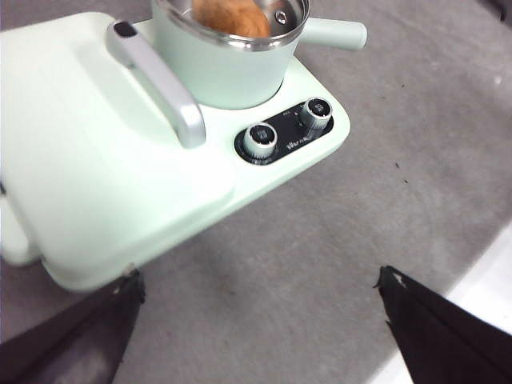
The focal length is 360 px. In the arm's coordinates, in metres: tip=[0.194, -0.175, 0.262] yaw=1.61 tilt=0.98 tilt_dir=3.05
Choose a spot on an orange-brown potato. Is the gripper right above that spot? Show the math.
Orange-brown potato: pixel (233, 18)
Where the gripper would land: (208, 383)
Gap right in the picture ≈ -0.014 m (measured parallel to the ground, though from here the point appears right of the landing spot)
Gap up in the picture ≈ 0.296 m
Picture right, in the arm's axes = (cos(yaw), sin(yaw)) = (cos(1.61), sin(1.61)) = (-0.039, 0.999)
Picture up, in the arm's axes = (-sin(yaw), cos(yaw)) = (-0.999, -0.039)
Move = gap right · picture right + gap up · picture up = -0.014 · (-0.039, 0.999) + 0.296 · (-0.999, -0.039) = (-0.295, -0.026) m
New position = tip + move = (0.194, -0.175) + (-0.295, -0.026) = (-0.101, -0.201) m
Length of the move = √((-0.295)² + (-0.026)²) = 0.296 m
Lined up (within 0.02 m)? 0.296 ≥ 0.02, so no
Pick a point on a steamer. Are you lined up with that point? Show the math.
Steamer: pixel (225, 72)
Where the gripper would land: (208, 383)
Gap right in the picture ≈ -0.016 m (measured parallel to the ground, though from here the point appears right of the landing spot)
Gap up in the picture ≈ 0.250 m
Picture right, in the arm's axes = (cos(yaw), sin(yaw)) = (cos(1.61), sin(1.61)) = (-0.039, 0.999)
Picture up, in the arm's axes = (-sin(yaw), cos(yaw)) = (-0.999, -0.039)
Move = gap right · picture right + gap up · picture up = -0.016 · (-0.039, 0.999) + 0.250 · (-0.999, -0.039) = (-0.249, -0.026) m
New position = tip + move = (0.194, -0.175) + (-0.249, -0.026) = (-0.055, -0.201) m
Length of the move = √((-0.249)² + (-0.026)²) = 0.250 m
Lined up (within 0.02 m)? 0.250 ≥ 0.02, so no
